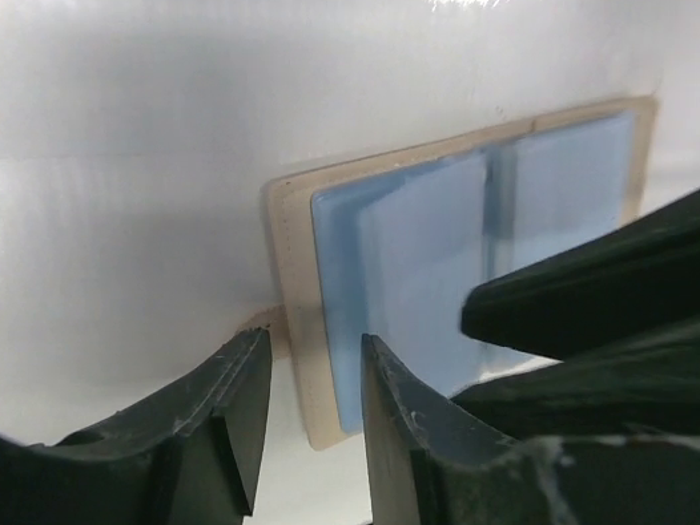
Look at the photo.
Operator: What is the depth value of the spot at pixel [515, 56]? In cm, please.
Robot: In this image, the depth of the spot at pixel [515, 56] is roughly 18 centimetres.
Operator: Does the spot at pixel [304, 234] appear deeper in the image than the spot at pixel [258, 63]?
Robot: yes
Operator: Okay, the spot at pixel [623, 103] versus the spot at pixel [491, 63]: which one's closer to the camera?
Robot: In the comparison between the spot at pixel [623, 103] and the spot at pixel [491, 63], the closer to the camera is the spot at pixel [491, 63].
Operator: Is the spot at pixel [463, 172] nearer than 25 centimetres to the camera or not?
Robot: yes
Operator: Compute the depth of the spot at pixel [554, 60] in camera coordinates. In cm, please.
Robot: Looking through the camera, the spot at pixel [554, 60] is about 18 centimetres away.
